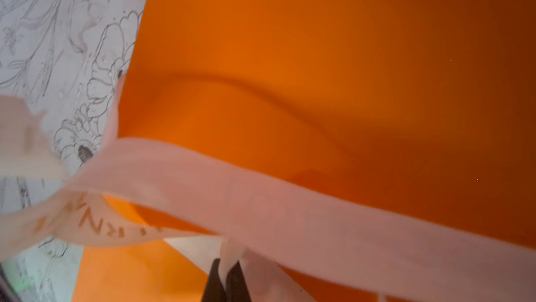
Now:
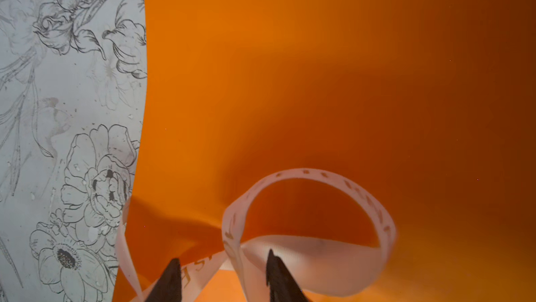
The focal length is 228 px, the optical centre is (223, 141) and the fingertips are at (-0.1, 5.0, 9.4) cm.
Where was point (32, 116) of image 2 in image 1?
[68, 13]
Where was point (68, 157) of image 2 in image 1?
[97, 50]
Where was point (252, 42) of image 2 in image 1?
out of view
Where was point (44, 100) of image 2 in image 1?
out of view
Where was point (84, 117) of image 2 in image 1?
[115, 7]
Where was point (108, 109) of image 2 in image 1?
out of view
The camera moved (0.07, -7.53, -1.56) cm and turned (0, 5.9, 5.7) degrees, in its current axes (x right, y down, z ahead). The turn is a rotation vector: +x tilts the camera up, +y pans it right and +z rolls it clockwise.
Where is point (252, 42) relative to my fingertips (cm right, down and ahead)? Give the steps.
Same point in image 1: out of view, so can't triangulate
Estimated depth: about 13.7 cm
Right of the camera: about 1.7 cm
Down from the camera: about -5.6 cm
From the fingertips = (right, down, depth) - fingertips = (1.7, -5.6, 13.7) - (-0.1, 5.0, 9.4) = (1.8, -10.6, 4.3) cm
Between the fingers? no
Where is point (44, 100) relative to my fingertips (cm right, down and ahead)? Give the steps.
Same point in image 1: out of view, so can't triangulate
Estimated depth: about 21.0 cm
Right of the camera: about -16.5 cm
Down from the camera: about -3.5 cm
From the fingertips = (right, down, depth) - fingertips = (-16.5, -3.5, 21.0) - (-0.1, 5.0, 9.4) = (-16.4, -8.5, 11.6) cm
Between the fingers? no
